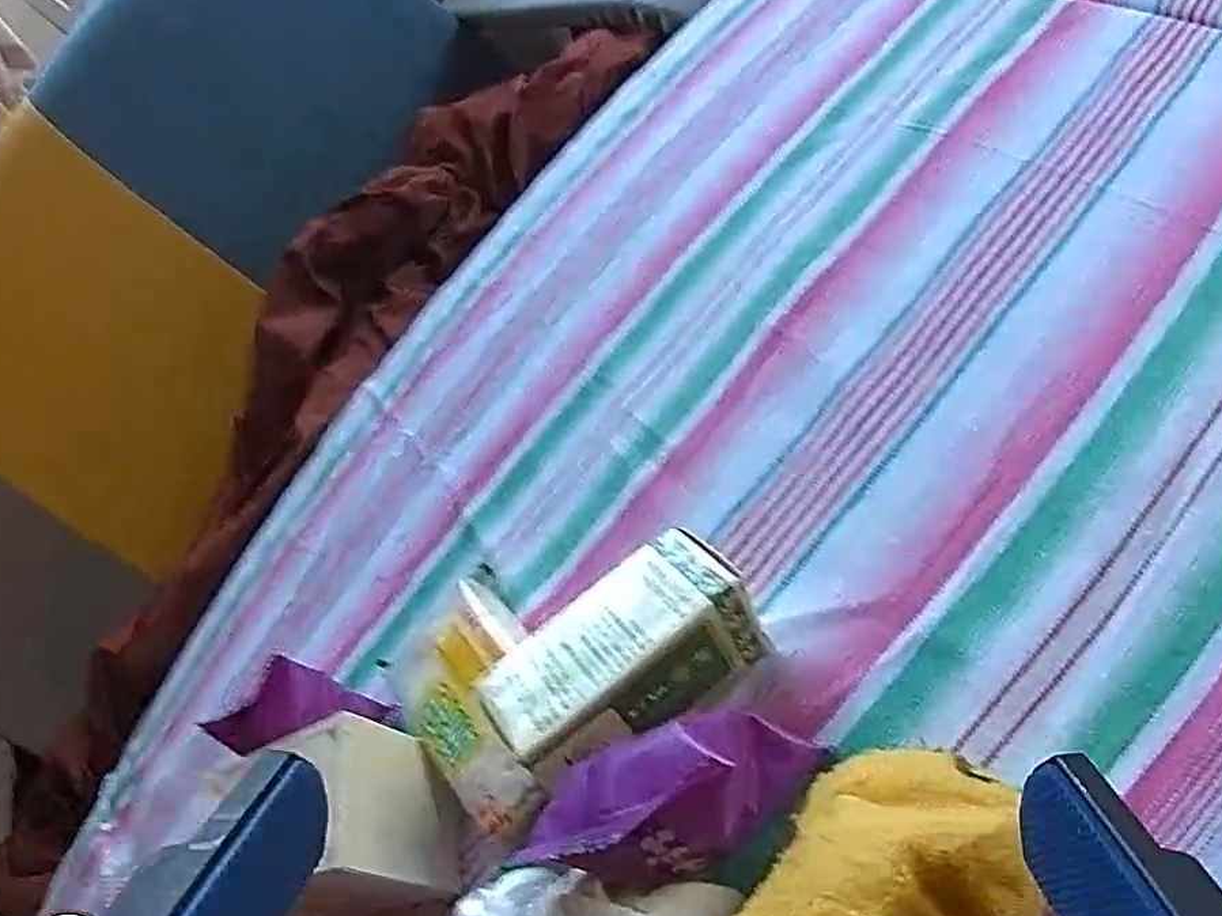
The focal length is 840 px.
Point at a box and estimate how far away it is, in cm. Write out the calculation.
Location: (664, 631)
Endpoints: (511, 751), (737, 575)
Apparent span = sqrt((737 - 511)^2 + (751 - 575)^2) = 286 px
Actual span: about 6.9 cm
Depth = focal length * actual span / apparent span = 840 * 6.9 / 286 = 20.3 cm
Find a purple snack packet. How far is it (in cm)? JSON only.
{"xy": [664, 803], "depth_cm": 16.1}
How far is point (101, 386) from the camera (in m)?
0.779
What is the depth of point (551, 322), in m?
0.356
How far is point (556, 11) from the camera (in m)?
0.613
